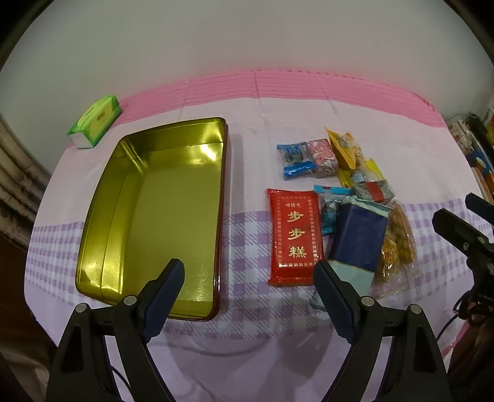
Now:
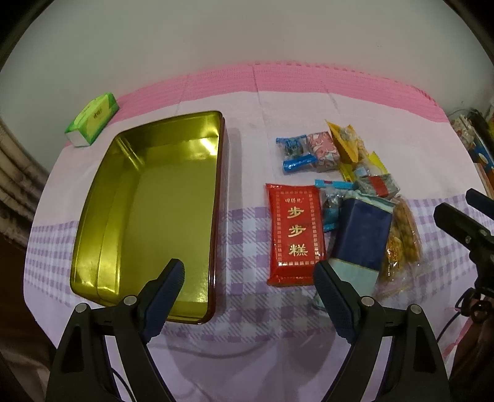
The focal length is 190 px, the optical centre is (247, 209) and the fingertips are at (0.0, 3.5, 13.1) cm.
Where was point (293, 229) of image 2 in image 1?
[292, 232]
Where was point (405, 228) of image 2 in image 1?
[400, 231]
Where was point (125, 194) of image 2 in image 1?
[128, 197]
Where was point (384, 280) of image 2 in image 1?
[379, 281]
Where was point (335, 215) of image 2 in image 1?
[332, 219]
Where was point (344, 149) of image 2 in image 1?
[342, 156]
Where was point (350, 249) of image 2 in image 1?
[347, 251]
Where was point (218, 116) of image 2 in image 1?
[221, 123]
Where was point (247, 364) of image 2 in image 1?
[249, 361]
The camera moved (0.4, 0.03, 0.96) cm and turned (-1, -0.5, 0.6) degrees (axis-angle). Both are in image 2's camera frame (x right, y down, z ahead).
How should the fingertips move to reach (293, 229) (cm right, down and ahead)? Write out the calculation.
Match in image 1: (292, 232)
Lens distortion: small
Corrected for the turn = (292, 232) rotated by (1, 0.5, -0.6) degrees = (294, 228)
Parallax in x = 294 - 293 = 1 px, too small to triangulate
Depth by eye ~ 18.3 cm
Right of the camera = (x - centre x) * depth / focal length = (293 - 247) * 18.3 / 190 = 4.4 cm
Down from the camera = (y - centre y) * depth / focal length = (229 - 209) * 18.3 / 190 = 1.9 cm
From the fingertips = (right, down, depth) - fingertips = (4.4, 1.9, 18.3) - (0.0, 3.5, 13.1) = (4.4, -1.6, 5.2) cm
If I closed now, would that point be between the fingertips? no
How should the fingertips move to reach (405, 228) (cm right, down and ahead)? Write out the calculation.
Match in image 1: (400, 231)
Lens distortion: too large to triangulate
Depth by eye ~ 15.7 cm
Right of the camera ~ 17.7 cm
Down from the camera ~ 2.1 cm
From the fingertips = (right, down, depth) - fingertips = (17.7, 2.1, 15.7) - (0.0, 3.5, 13.1) = (17.7, -1.4, 2.6) cm
If I closed now, would that point be between the fingertips? no
